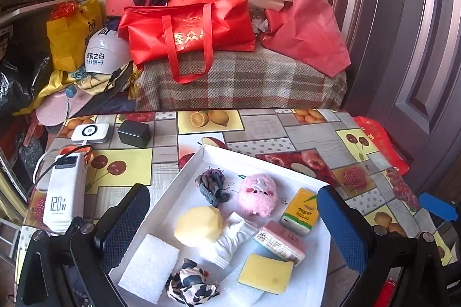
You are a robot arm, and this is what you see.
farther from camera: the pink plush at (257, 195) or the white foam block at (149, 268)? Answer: The pink plush
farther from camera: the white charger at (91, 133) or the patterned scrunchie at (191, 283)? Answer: The white charger
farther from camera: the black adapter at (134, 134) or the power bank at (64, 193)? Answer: The black adapter
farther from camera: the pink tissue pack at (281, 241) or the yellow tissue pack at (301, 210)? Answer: The yellow tissue pack
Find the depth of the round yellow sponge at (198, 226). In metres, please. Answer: 0.238m
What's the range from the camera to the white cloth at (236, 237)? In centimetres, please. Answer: 24.8cm
